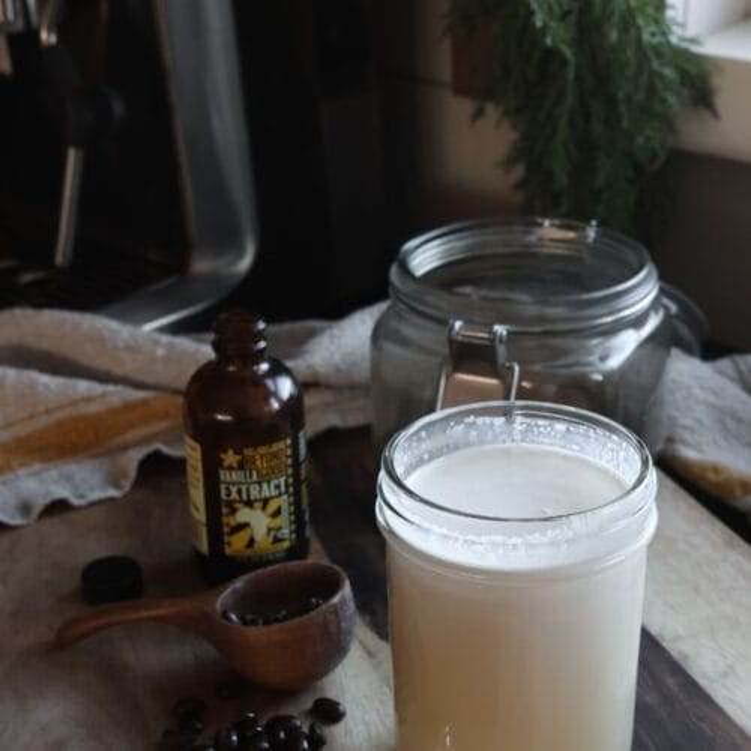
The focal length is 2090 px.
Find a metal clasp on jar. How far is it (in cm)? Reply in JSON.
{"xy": [476, 365], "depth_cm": 86.4}
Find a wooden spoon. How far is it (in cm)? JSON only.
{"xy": [254, 645], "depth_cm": 78.9}
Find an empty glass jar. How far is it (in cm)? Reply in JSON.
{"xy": [526, 322], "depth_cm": 88.6}
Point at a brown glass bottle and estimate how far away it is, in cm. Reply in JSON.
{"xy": [244, 455], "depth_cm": 84.0}
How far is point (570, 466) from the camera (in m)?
0.74
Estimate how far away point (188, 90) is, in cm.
104.4
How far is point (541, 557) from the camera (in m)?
0.70
